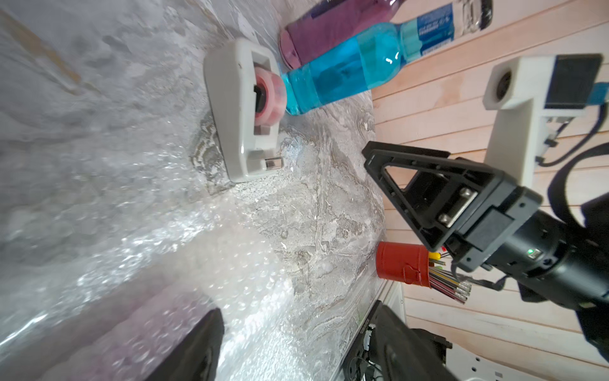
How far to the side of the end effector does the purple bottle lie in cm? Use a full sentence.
The lateral move that lines the hand up with the purple bottle is 4.0 cm to the right.
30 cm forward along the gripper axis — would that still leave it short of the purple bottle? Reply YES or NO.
NO
